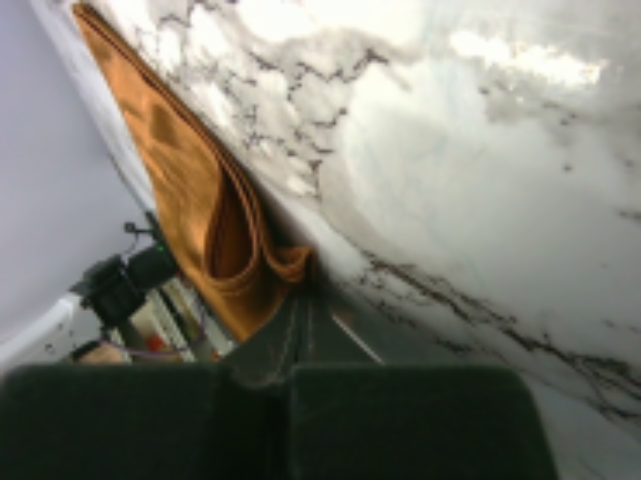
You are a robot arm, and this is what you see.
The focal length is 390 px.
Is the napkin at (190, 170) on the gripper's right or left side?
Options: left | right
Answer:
left
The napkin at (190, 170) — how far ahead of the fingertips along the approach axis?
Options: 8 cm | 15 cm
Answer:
8 cm
